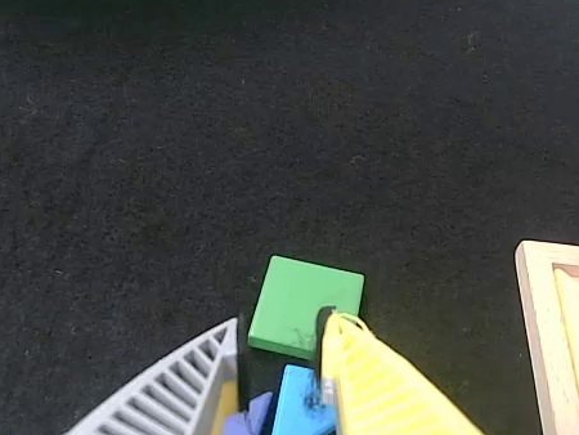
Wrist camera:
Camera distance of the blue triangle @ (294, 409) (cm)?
17.8 cm.
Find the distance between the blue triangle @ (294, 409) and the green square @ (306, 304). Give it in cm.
3.7 cm.
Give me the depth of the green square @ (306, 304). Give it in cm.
20.1 cm.
